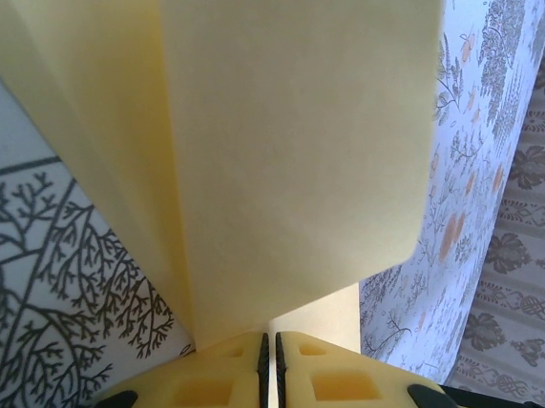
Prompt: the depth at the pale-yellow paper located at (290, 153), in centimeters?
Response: 8.2 cm

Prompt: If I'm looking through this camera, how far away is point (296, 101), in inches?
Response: 3.1 in

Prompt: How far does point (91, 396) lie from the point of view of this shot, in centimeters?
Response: 6.1 cm

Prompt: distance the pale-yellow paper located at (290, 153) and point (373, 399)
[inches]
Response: 2.0 in

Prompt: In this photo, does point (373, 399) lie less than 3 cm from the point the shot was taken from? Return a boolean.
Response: False

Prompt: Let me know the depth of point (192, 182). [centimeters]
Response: 6.7 cm

